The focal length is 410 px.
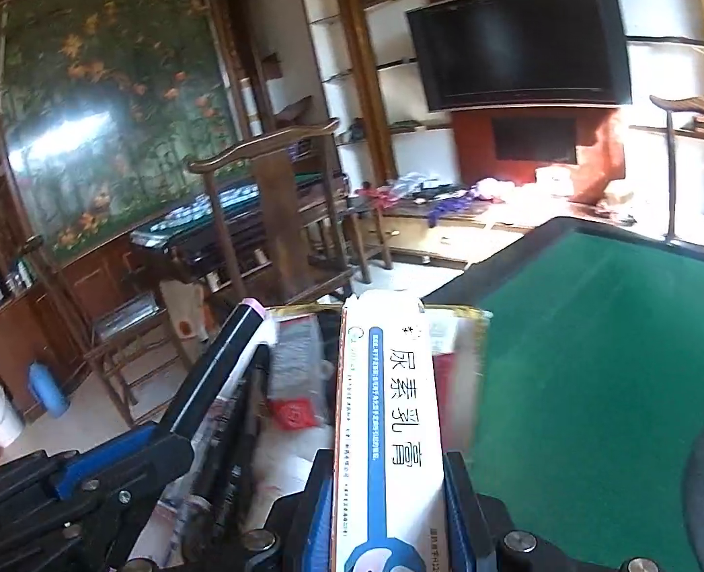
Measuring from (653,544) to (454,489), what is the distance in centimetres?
19.5

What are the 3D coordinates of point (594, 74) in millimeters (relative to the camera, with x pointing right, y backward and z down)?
(1129, -1595, -1100)

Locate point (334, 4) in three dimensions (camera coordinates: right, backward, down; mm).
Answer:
(-175, -2523, -2078)

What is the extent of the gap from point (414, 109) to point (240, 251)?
1.701 meters

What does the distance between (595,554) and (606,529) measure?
0.020m

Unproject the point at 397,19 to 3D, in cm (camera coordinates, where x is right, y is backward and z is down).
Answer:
(24.6, -233.5, -178.9)

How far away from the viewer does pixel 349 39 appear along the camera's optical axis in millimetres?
2563

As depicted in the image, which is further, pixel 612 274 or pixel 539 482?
pixel 612 274

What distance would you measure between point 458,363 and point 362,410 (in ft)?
0.687

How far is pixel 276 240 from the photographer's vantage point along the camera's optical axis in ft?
4.035

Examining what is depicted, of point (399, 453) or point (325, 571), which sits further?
point (399, 453)

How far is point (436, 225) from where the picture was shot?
2.370m

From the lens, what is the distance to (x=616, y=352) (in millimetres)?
332

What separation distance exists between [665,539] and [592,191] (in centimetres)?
222.4

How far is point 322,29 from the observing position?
2.668 metres

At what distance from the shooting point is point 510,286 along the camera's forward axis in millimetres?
496

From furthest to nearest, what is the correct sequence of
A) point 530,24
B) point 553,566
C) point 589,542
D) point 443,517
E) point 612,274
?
point 530,24
point 612,274
point 589,542
point 443,517
point 553,566

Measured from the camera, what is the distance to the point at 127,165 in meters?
2.594

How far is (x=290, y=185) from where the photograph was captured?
117.7 cm

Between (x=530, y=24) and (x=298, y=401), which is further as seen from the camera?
(x=530, y=24)

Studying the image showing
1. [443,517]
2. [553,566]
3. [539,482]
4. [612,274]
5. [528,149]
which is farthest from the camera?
[528,149]

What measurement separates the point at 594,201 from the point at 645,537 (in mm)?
2227

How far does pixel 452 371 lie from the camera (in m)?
0.303
